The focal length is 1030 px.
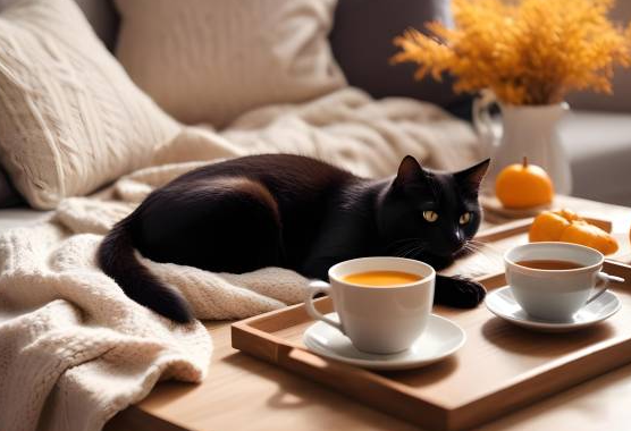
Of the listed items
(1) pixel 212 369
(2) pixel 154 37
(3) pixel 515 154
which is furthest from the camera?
(2) pixel 154 37

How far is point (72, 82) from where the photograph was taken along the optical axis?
205 centimetres

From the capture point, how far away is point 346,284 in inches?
42.8

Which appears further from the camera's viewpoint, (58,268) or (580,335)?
(58,268)

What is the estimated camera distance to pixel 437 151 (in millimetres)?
2323

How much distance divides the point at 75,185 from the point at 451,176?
835 millimetres

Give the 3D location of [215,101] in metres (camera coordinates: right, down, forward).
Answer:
(-0.25, -0.28, 2.52)

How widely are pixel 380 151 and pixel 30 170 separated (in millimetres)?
770

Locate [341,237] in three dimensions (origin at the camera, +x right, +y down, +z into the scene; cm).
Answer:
(4, 3, 146)

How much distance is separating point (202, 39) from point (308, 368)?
1.52 metres

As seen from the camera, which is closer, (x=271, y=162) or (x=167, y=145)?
(x=271, y=162)

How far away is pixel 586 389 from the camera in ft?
3.61

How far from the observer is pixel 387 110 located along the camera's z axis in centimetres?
248

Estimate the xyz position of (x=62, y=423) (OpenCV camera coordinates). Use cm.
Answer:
(-28, 23, 114)

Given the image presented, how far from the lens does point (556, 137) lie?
203 centimetres

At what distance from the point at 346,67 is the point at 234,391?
5.49 feet

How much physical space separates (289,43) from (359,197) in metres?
1.15

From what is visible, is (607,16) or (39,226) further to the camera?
(607,16)

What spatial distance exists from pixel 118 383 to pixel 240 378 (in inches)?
5.2

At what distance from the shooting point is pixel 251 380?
114cm

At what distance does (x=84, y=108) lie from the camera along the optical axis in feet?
6.68

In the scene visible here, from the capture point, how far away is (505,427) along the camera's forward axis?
102 cm

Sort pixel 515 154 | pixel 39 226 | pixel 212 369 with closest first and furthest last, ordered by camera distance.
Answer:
pixel 212 369
pixel 39 226
pixel 515 154
